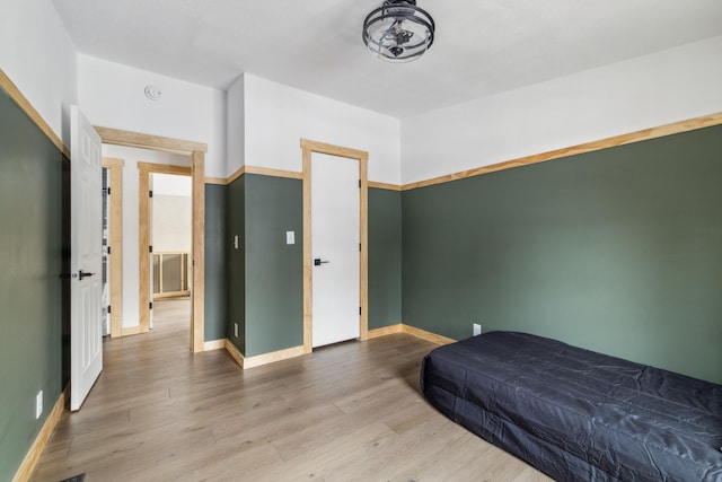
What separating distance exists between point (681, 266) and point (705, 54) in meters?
1.43

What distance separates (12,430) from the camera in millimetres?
1501

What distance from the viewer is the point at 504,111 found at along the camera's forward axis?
10.4 ft

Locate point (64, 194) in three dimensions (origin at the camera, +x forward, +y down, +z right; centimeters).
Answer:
(238, -34, -216)

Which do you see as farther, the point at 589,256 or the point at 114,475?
the point at 589,256

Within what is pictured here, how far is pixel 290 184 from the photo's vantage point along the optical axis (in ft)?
10.9

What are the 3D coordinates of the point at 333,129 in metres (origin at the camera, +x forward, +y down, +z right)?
(3.62, -1.24, -0.31)

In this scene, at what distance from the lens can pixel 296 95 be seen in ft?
11.0

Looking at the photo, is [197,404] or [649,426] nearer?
[649,426]

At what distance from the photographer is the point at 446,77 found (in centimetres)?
298

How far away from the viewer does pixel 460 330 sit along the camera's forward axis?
347 cm

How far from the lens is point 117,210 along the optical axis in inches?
158

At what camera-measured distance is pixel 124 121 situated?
3004mm

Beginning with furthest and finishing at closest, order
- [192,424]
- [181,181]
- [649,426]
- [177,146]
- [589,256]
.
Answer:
[181,181]
[177,146]
[589,256]
[192,424]
[649,426]

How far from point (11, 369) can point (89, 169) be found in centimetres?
161

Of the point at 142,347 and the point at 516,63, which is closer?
the point at 516,63

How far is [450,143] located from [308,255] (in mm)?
1986

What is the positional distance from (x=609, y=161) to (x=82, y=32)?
4.12 metres

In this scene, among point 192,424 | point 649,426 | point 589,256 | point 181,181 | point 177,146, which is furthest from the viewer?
point 181,181

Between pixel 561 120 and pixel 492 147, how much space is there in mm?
615

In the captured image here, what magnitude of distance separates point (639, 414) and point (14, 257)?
10.1 feet

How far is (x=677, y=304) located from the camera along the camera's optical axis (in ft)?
7.35

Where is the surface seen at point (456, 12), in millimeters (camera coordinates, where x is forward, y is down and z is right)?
(2115, -1480, 619)
